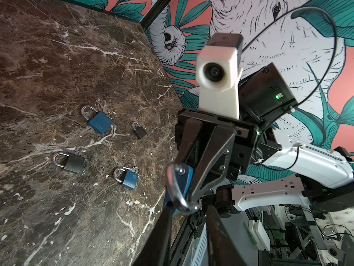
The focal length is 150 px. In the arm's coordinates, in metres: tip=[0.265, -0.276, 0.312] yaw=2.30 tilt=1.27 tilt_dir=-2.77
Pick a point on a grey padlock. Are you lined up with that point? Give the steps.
Grey padlock: at (70, 161)
Where the gripper would land if lowered vertically: (52, 237)
Error right in the image ~ -0.024 m (measured parallel to the ground, though from here the point appears right of the landing spot)
Error up in the image ~ 0.116 m
Image right, in the arm's axes = (cos(yaw), sin(yaw)) = (cos(2.30), sin(2.30)) = (-0.666, 0.746)
Image up, in the arm's axes = (-sin(yaw), cos(yaw)) = (-0.746, -0.666)
Move = error right * image right + error up * image up = -0.024 * (-0.666, 0.746) + 0.116 * (-0.746, -0.666) = (-0.071, -0.095) m
Goal = tip + move = (0.265, -0.276) + (-0.071, -0.095) = (0.194, -0.371) m
Length of the move = sqrt((-0.071)**2 + (-0.095)**2) = 0.119 m
Lined up (within 0.02 m)? 0.119 >= 0.02, so no
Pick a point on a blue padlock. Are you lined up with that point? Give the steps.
Blue padlock: at (99, 122)
Where the gripper would land if lowered vertically: (52, 237)
Error right in the image ~ -0.004 m
Error up in the image ~ 0.217 m
Image right, in the arm's axes = (cos(yaw), sin(yaw)) = (cos(2.30), sin(2.30)) = (-0.666, 0.746)
Image up, in the arm's axes = (-sin(yaw), cos(yaw)) = (-0.746, -0.666)
Move = error right * image right + error up * image up = -0.004 * (-0.666, 0.746) + 0.217 * (-0.746, -0.666) = (-0.159, -0.148) m
Goal = tip + move = (0.265, -0.276) + (-0.159, -0.148) = (0.106, -0.424) m
Length of the move = sqrt((-0.159)**2 + (-0.148)**2) = 0.217 m
Lined up (within 0.02 m)? 0.217 >= 0.02, so no
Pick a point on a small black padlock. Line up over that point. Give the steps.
Small black padlock: at (139, 131)
Where the gripper would land if lowered vertically: (52, 237)
Error right in the image ~ 0.105 m
Error up in the image ~ 0.253 m
Image right, in the arm's axes = (cos(yaw), sin(yaw)) = (cos(2.30), sin(2.30)) = (-0.666, 0.746)
Image up, in the arm's axes = (-sin(yaw), cos(yaw)) = (-0.746, -0.666)
Move = error right * image right + error up * image up = 0.105 * (-0.666, 0.746) + 0.253 * (-0.746, -0.666) = (-0.259, -0.090) m
Goal = tip + move = (0.265, -0.276) + (-0.259, -0.090) = (0.006, -0.366) m
Length of the move = sqrt((-0.259)**2 + (-0.090)**2) = 0.274 m
Lined up before the move (within 0.02 m)? 0.274 >= 0.02, so no
